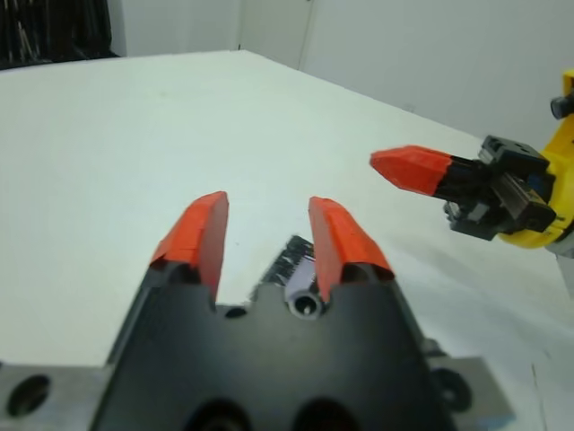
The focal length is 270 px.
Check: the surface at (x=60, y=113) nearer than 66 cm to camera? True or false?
true

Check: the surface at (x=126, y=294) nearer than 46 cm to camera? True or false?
true

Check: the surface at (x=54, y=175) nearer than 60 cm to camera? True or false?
true

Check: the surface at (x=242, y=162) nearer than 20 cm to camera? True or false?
false

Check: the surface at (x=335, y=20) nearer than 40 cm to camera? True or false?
false

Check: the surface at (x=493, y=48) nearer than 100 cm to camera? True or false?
true

